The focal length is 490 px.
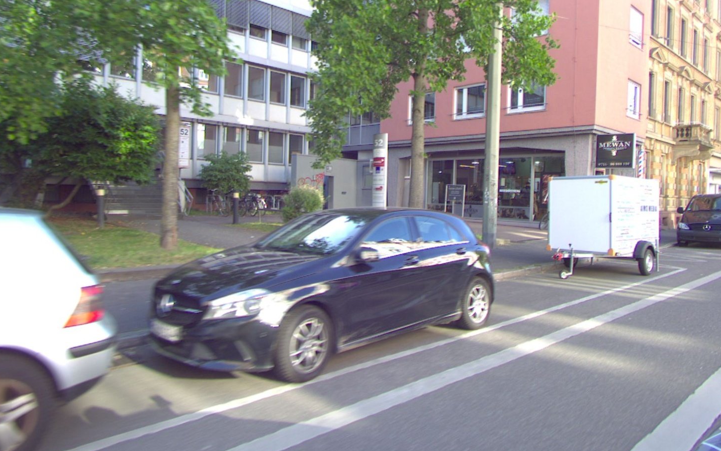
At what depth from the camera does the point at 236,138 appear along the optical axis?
26.5 metres

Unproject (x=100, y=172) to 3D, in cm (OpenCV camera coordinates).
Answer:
(-742, -145, 1348)

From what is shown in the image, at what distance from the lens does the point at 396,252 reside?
499cm

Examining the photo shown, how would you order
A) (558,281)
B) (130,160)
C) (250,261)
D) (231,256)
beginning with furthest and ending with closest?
(130,160), (558,281), (231,256), (250,261)

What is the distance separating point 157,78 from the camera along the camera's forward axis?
703cm

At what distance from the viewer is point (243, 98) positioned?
2583 cm

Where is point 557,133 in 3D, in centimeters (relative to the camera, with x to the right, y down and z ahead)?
(788, -360, 2046)

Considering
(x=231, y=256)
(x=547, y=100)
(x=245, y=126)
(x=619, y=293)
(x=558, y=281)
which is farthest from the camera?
(x=245, y=126)

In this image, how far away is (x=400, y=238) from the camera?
5404 mm

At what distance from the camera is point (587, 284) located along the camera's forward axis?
9.41 meters

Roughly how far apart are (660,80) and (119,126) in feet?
80.5

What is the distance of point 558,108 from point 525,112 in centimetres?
133

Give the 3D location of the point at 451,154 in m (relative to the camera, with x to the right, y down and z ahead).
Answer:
(4.53, -3.51, 25.30)

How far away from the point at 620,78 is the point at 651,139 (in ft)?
17.2

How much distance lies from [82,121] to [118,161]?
157cm

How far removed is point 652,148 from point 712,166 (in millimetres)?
10375

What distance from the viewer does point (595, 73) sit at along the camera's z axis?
19.1 metres

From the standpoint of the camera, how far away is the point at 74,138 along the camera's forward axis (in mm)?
13389

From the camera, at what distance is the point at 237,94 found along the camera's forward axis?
25.6 metres

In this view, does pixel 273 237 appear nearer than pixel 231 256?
No

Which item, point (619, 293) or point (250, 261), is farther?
point (619, 293)

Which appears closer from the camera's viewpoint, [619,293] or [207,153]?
[619,293]

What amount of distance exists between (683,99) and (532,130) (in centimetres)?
1275
